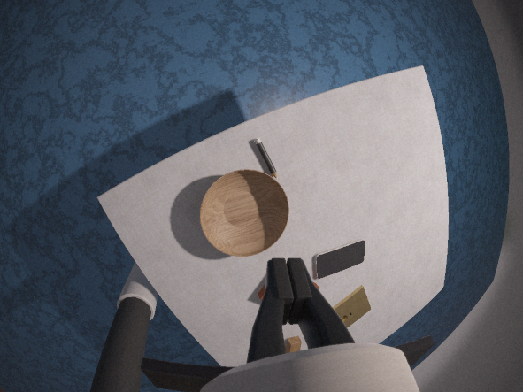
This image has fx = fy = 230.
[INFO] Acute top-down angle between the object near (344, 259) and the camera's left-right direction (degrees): 9
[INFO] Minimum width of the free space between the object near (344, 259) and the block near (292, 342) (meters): 0.200
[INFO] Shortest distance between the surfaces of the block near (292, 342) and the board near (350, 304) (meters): 0.114
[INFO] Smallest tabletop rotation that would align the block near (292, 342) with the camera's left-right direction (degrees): 90
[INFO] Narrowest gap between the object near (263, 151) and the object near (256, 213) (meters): 0.022
